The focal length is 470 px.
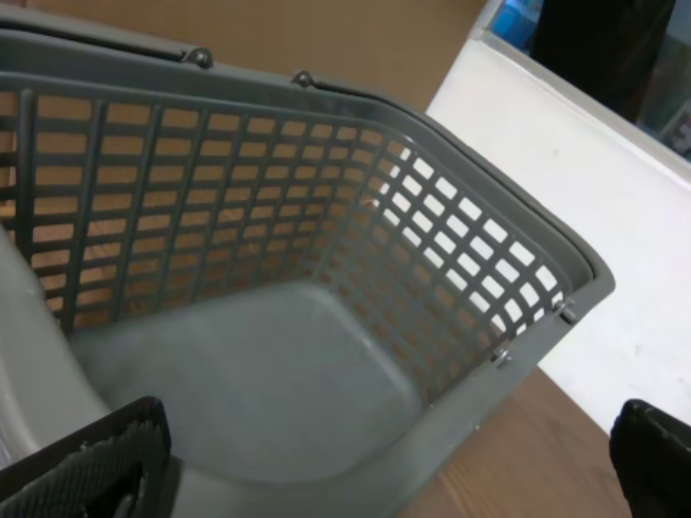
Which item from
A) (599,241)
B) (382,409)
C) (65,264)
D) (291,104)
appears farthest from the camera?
(599,241)

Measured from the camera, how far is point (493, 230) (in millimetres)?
487

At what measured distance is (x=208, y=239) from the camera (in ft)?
1.428

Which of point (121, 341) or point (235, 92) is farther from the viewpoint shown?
point (121, 341)

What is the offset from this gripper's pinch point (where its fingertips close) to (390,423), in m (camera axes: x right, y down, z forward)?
(0.041, 0.140, 0.394)

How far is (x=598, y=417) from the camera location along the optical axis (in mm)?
695

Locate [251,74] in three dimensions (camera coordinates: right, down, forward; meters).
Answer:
(-0.071, -0.142, 0.366)

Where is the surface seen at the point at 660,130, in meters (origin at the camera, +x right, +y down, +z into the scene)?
(0.477, -0.196, 0.665)

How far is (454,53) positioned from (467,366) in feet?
1.982

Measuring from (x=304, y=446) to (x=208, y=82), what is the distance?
1.035ft

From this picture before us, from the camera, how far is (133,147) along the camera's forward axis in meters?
0.332

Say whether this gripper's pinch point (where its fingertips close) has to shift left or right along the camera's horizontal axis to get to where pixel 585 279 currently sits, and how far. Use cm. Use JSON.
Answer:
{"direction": "right", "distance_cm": 19.7}

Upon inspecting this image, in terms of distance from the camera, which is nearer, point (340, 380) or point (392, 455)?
point (392, 455)

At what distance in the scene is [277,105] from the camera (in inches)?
15.50

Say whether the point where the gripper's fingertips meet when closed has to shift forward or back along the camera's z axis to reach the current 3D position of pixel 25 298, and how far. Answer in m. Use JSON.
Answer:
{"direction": "forward", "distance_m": 0.048}

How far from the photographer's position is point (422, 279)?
517 millimetres

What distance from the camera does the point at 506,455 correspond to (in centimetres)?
55.9

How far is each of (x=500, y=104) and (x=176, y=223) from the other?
62.2cm

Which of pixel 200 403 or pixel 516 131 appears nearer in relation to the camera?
pixel 200 403

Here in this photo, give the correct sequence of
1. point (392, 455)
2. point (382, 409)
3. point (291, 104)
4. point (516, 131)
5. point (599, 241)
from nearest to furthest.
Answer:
point (392, 455) < point (291, 104) < point (382, 409) < point (599, 241) < point (516, 131)

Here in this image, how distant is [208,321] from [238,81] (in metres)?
0.248

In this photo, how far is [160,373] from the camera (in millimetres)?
427

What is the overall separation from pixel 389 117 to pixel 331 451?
34.4 cm

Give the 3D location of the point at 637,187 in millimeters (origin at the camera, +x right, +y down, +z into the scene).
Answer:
(431, -105, 651)

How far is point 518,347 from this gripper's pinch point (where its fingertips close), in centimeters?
16.2

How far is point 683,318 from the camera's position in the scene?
0.613 m

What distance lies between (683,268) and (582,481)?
325mm
